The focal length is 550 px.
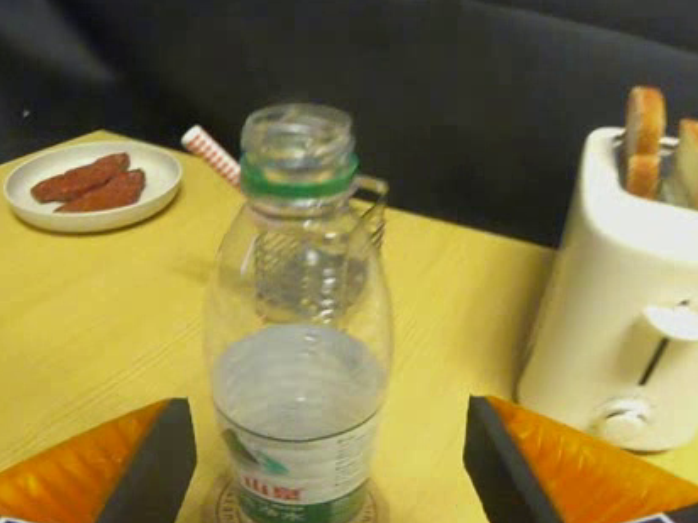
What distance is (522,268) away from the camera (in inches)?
20.11

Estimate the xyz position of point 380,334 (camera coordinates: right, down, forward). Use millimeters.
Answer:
(9, 24, 160)

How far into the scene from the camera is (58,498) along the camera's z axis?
9.1 cm

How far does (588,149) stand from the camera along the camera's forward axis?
1.163 feet

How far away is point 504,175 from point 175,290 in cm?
36.8

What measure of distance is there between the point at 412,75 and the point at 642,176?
343 millimetres

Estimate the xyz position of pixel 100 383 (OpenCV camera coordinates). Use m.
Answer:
(-0.159, 0.095, 0.329)

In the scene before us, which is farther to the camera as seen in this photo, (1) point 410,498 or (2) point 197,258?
(2) point 197,258

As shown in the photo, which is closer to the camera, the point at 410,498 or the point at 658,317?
the point at 658,317

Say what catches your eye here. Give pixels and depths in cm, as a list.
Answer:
- bottle [302,325]: 14.4 cm
- cream toaster [656,295]: 23.7 cm
- small plate [95,183]: 54.9 cm

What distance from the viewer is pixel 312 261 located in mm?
141

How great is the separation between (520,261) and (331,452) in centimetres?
39.8

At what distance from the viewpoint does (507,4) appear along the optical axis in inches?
19.10

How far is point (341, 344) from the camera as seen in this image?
0.149 m

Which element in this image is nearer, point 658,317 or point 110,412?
point 658,317

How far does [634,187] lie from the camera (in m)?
0.290

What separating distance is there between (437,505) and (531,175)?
0.423 metres

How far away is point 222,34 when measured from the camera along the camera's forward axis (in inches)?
24.54
